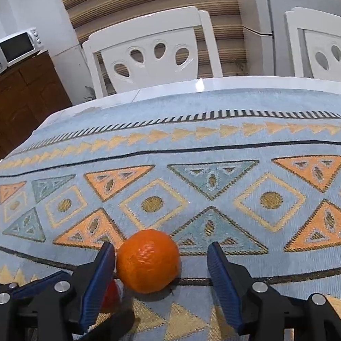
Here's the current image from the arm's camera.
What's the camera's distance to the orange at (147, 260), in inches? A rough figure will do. Approx. 4 inches.
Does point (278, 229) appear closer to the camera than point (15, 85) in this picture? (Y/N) Y.
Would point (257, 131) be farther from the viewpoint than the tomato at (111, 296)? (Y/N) Y.
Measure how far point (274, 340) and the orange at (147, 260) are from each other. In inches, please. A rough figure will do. Approx. 3 inches.
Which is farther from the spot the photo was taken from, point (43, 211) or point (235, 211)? Point (43, 211).
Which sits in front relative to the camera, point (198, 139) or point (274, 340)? Point (274, 340).
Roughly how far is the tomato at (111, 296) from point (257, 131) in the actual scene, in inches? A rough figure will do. Approx. 8 inches.
